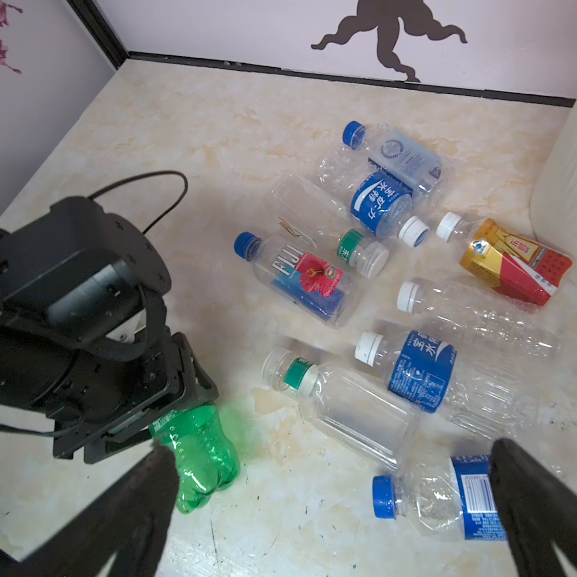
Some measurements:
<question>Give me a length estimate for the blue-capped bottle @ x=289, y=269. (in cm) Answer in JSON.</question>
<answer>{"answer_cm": 16.4}</answer>
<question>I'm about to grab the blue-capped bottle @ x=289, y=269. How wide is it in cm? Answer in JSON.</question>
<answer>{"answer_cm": 5.9}</answer>
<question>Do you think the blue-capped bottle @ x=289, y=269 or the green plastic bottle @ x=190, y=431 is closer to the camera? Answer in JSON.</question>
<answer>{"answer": "green plastic bottle"}</answer>
